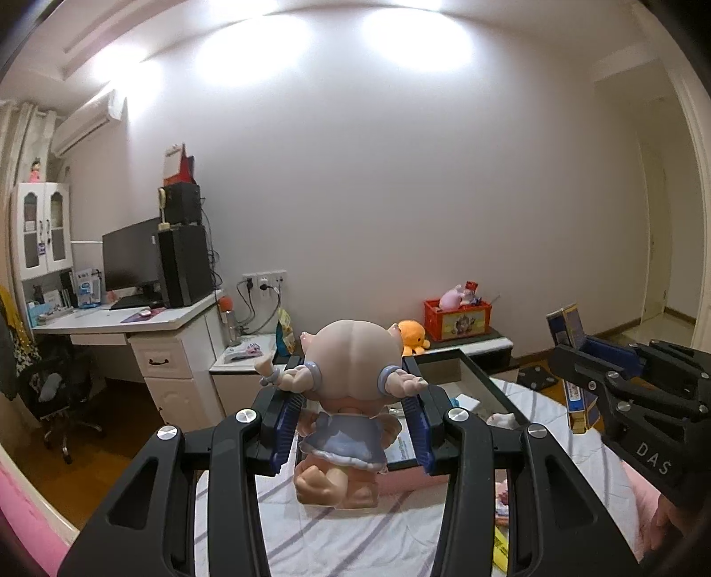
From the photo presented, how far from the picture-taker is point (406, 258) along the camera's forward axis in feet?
4.686

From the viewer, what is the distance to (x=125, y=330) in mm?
879

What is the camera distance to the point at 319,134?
1.260 metres

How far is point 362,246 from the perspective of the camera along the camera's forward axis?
1.402m

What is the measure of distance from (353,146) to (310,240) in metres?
0.550

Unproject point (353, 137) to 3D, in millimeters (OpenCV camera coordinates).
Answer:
(25, -807, 1272)

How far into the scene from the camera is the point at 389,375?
91mm

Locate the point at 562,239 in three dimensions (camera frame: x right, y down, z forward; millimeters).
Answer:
(1486, -369, 1448)

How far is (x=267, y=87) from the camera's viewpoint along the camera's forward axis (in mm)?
1171

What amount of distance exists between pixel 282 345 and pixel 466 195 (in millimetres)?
1267

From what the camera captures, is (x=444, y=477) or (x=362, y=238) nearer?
(x=444, y=477)

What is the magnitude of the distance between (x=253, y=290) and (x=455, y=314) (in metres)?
1.048

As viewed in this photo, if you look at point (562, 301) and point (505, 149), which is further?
point (562, 301)

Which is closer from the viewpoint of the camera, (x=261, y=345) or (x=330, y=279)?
(x=261, y=345)

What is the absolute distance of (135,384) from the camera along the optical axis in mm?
1572

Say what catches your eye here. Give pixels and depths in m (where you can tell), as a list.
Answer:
- striped round table (333, 533)
- pig doll (344, 399): 0.094 m
- white desk (155, 346): 0.903 m

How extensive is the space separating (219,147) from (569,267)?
2.393m

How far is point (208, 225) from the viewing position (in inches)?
52.11
